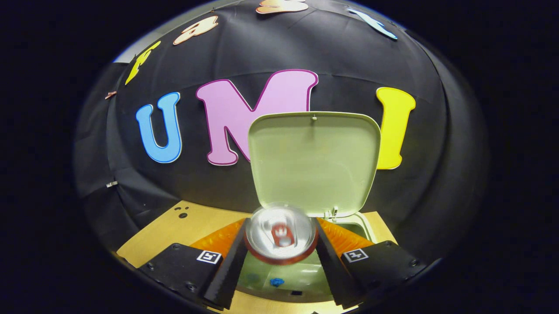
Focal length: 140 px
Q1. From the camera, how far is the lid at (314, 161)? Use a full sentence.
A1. Along the camera's viewing axis, the lid at (314, 161) is 7.4 inches out.

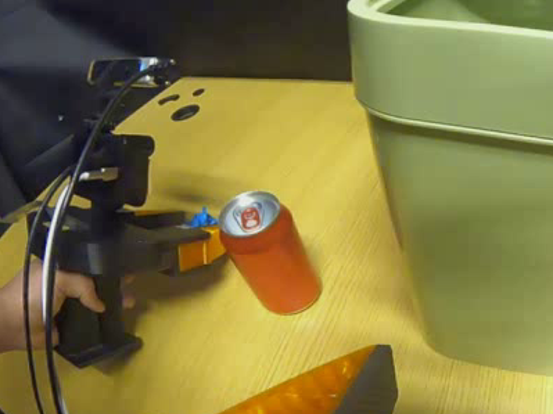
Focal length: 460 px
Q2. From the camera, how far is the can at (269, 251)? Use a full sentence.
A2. Along the camera's viewing axis, the can at (269, 251) is 13.8 inches out.

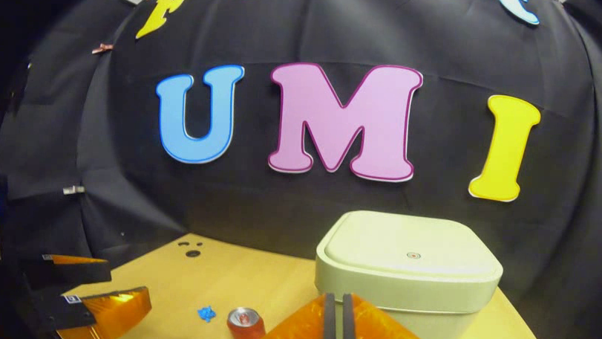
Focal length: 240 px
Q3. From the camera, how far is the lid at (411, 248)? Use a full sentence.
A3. Along the camera's viewing axis, the lid at (411, 248) is 8.5 inches out.

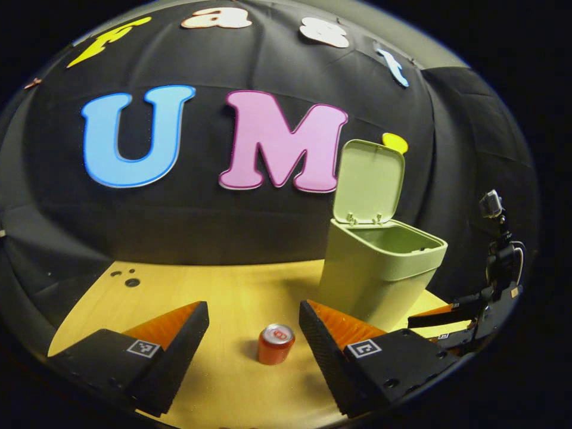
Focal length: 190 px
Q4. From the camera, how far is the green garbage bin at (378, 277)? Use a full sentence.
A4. Along the camera's viewing axis, the green garbage bin at (378, 277) is 9.2 inches out.

